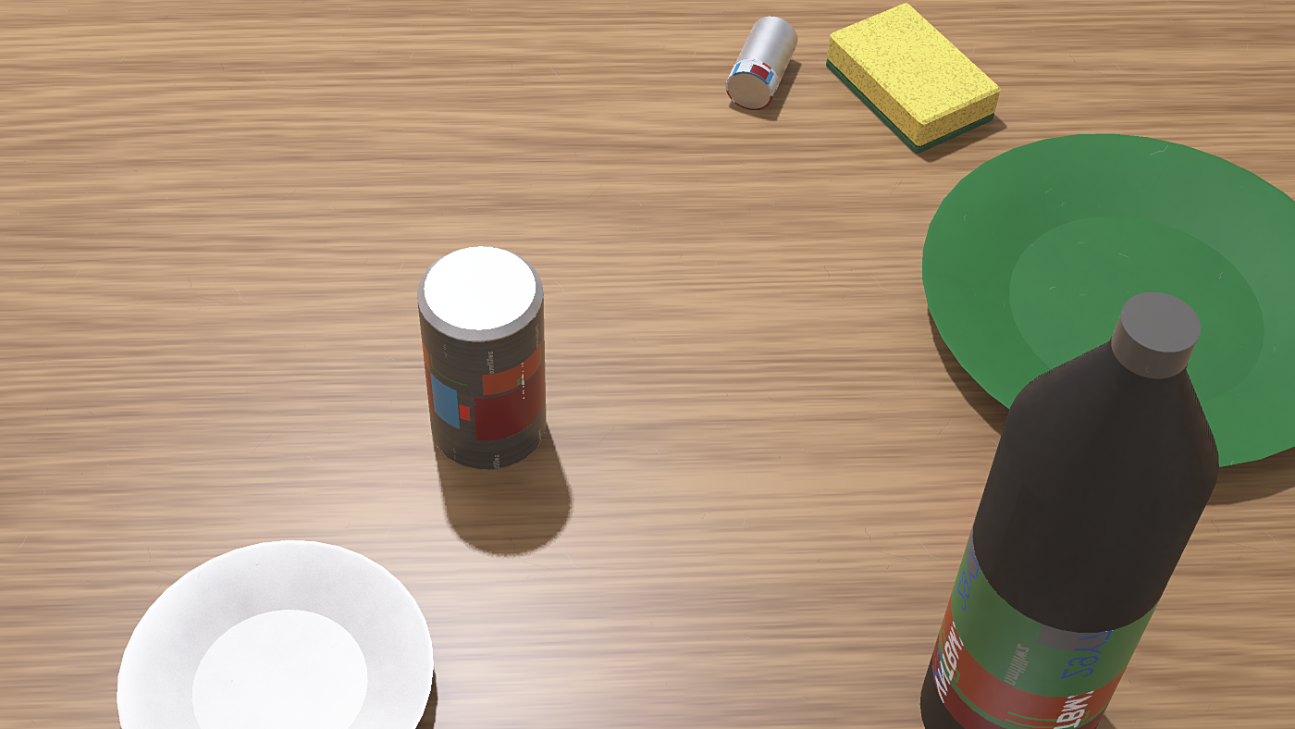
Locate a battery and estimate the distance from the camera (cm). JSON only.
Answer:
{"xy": [761, 63], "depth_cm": 116.9}

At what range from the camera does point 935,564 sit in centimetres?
96.2

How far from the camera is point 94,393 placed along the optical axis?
101.8cm

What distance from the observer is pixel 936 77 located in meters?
1.170

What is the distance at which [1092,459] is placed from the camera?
69.1 cm

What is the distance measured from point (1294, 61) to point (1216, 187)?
17.0 centimetres

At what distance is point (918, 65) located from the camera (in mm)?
1177

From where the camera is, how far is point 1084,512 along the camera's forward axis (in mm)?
699

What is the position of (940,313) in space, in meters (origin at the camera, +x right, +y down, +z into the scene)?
(0.175, -0.031, 1.049)

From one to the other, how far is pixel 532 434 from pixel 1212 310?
1.412 ft

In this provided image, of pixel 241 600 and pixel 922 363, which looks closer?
pixel 241 600

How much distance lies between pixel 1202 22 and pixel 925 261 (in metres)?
0.347

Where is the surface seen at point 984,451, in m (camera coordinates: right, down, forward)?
(0.195, 0.050, 1.012)

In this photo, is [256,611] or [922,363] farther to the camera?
[922,363]

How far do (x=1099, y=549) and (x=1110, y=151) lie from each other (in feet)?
1.642

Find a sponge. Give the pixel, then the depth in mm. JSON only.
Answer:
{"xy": [912, 78], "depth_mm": 1169}

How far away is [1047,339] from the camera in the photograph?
1061 mm

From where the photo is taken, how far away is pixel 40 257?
108.3 cm

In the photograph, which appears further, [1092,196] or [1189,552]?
[1092,196]
